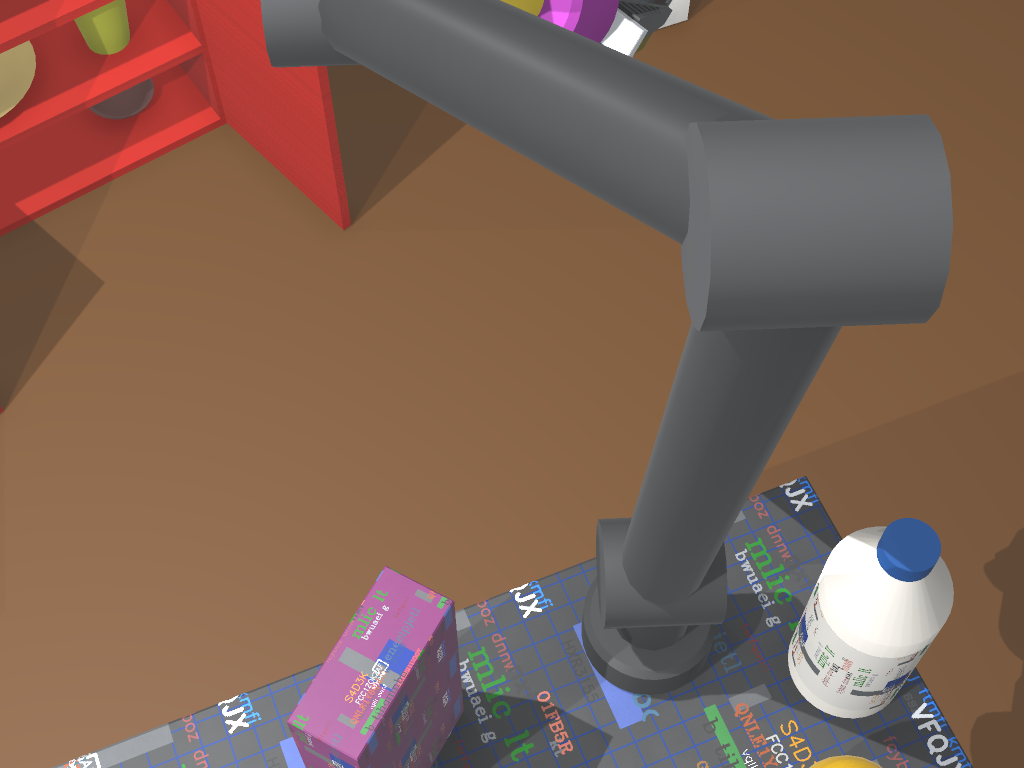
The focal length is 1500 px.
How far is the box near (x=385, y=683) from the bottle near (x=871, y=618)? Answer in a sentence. Going straight from the box near (x=385, y=683) to the bottle near (x=871, y=618) covers 25.8 centimeters.
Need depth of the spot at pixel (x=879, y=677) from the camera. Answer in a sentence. In this image, the depth of the spot at pixel (x=879, y=677) is roughly 83.4 centimeters.
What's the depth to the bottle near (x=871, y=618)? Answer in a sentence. From the lens, the bottle near (x=871, y=618) is about 78.8 centimeters away.
